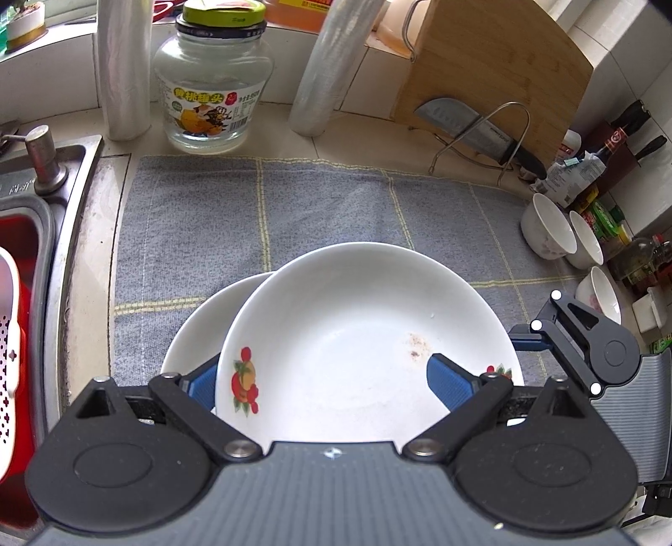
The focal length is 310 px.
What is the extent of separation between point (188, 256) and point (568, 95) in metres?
0.584

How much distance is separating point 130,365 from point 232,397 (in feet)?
0.337

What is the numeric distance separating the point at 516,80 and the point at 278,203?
359mm

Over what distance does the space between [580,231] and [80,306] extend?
70.8cm

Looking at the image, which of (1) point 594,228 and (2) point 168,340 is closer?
(2) point 168,340

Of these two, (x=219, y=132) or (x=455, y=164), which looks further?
(x=455, y=164)

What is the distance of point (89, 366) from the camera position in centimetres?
15.7

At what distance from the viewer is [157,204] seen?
226 millimetres

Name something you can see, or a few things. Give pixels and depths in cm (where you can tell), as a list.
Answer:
- wooden cutting board (500, 63): 27.6 cm
- grey checked towel (294, 202): 27.9 cm
- sink (63, 177)
- plate (357, 336): 17.0 cm
- glass jar (212, 84)
- knife (475, 130): 34.1 cm

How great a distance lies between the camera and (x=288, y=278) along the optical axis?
14.6 cm

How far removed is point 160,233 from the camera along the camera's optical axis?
216 millimetres

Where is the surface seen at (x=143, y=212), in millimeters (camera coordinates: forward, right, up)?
(219, -155, 58)

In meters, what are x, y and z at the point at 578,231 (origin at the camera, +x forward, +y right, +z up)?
(0.443, 0.459, 0.095)

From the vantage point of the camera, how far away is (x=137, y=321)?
0.597 feet

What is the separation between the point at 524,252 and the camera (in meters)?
0.385

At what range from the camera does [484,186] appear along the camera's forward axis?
1.373 feet

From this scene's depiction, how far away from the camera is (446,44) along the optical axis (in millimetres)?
250

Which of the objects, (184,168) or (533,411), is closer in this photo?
(533,411)
